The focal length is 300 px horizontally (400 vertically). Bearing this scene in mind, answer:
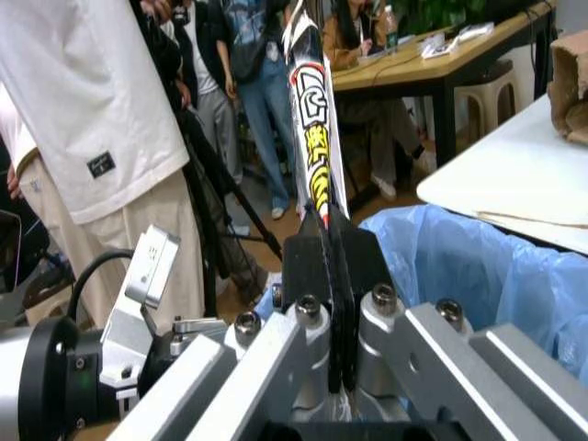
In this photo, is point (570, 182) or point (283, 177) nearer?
point (570, 182)

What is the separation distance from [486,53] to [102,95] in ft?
4.011

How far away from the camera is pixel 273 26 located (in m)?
2.035

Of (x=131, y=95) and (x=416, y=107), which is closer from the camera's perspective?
(x=131, y=95)

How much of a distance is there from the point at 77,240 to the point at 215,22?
6.204ft

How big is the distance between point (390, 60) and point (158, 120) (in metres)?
1.181

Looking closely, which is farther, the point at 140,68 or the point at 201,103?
the point at 201,103

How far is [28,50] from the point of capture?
562 mm

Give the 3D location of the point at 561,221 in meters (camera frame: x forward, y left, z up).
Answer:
(0.239, -0.217, 0.000)

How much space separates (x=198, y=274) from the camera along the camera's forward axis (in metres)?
0.773

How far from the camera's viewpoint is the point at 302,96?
0.163 metres

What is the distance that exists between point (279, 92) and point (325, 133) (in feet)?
6.962

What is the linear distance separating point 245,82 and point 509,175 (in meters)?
2.101

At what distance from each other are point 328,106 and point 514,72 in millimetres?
2248

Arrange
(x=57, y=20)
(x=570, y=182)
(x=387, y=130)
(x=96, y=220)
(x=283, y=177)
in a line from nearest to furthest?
(x=570, y=182), (x=57, y=20), (x=96, y=220), (x=387, y=130), (x=283, y=177)

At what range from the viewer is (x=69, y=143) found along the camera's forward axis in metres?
0.623

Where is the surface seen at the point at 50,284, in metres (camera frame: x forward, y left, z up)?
(1.591, 1.319, -0.255)

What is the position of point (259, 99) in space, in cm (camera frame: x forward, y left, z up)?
(224.2, 25.6, 69.2)

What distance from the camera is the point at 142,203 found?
0.689m

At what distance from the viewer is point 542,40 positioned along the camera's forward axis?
4.282 ft

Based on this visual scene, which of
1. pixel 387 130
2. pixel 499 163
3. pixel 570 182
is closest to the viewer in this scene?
pixel 570 182

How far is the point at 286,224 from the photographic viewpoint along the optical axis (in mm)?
2341

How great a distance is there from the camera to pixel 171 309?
74.2cm
